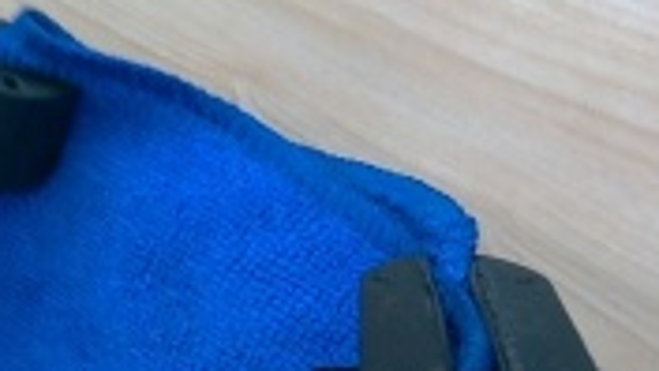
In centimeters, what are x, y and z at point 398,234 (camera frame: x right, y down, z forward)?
(0.9, 0.7, 10.9)

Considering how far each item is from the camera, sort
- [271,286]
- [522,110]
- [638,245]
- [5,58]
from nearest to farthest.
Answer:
[271,286]
[5,58]
[638,245]
[522,110]

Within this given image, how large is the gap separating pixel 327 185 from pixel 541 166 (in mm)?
120

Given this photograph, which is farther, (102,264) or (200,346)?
(102,264)

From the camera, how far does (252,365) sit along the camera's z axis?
116 millimetres

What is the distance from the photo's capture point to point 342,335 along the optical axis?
0.105 metres

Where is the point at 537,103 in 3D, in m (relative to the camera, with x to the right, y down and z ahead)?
(0.061, -0.024, 0.240)

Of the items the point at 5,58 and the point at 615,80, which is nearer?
the point at 5,58

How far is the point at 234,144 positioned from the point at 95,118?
32 mm

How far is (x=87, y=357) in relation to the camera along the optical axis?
0.146 m

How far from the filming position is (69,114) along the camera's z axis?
15.4 cm

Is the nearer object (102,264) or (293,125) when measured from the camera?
(102,264)

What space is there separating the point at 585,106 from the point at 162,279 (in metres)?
0.144

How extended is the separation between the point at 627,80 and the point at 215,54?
0.427 ft

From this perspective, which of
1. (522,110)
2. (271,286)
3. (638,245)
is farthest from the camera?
(522,110)

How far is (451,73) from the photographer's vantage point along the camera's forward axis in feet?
0.829

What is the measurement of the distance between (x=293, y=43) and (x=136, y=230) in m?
0.136

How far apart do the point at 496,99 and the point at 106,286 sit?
136mm

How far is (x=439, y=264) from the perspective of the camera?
0.333ft

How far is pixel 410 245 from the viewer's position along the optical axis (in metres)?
0.108

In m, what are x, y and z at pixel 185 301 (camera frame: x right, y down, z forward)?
(-0.023, 0.019, 0.134)

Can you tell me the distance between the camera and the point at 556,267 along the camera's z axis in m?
0.203

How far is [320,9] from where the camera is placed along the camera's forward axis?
282 millimetres
